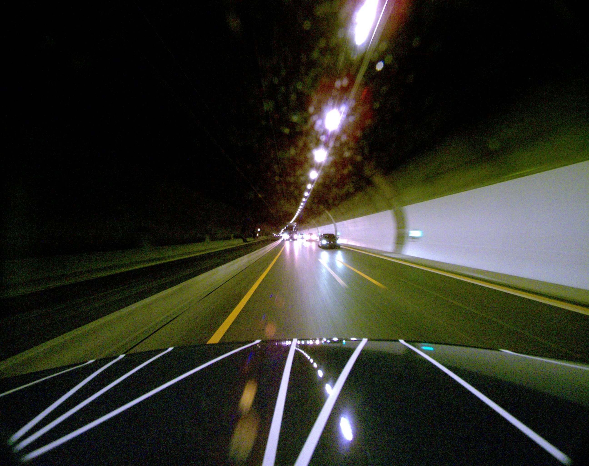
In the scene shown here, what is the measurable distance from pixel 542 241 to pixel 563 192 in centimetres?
138

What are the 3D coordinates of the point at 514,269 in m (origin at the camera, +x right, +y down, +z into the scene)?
(6.83, 1.05, 6.47)

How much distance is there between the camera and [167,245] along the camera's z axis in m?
15.8

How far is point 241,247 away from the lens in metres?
25.7

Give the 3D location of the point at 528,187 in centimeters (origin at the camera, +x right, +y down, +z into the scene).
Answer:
(672, -138, 597)

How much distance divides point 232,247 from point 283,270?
19.1 meters

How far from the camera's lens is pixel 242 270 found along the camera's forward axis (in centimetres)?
874

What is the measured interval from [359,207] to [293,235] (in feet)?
91.5

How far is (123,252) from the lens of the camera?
1172 centimetres

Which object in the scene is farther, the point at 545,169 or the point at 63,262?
the point at 63,262

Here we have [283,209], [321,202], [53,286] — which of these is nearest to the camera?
[53,286]

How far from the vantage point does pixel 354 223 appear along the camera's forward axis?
23.6m

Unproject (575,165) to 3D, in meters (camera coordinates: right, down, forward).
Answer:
(6.63, -1.63, 4.89)

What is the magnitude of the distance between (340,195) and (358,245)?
564cm

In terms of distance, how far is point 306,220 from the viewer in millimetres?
66758

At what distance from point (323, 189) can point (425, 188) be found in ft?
47.6

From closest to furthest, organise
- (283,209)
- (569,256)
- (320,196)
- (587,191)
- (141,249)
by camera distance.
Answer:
(587,191) < (569,256) < (141,249) < (320,196) < (283,209)

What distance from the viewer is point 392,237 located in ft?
49.0

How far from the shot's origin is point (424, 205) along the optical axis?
1073 cm

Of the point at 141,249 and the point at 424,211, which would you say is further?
the point at 141,249

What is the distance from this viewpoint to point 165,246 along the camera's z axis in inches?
611

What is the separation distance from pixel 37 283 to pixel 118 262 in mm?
3663
